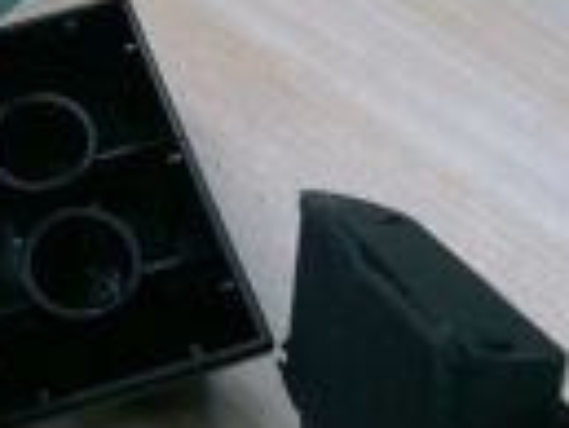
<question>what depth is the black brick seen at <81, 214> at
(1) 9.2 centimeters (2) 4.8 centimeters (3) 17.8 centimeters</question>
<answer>1</answer>
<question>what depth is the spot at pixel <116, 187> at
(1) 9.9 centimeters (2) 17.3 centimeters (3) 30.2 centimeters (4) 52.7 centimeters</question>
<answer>1</answer>
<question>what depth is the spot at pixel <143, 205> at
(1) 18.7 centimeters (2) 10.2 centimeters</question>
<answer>2</answer>
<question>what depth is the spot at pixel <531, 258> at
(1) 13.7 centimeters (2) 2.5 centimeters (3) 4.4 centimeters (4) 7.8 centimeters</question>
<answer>1</answer>
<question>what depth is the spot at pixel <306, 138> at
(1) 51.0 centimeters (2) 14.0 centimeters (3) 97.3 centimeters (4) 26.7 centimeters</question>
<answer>2</answer>
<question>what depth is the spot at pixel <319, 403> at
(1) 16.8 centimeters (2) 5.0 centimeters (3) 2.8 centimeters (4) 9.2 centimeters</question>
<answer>4</answer>
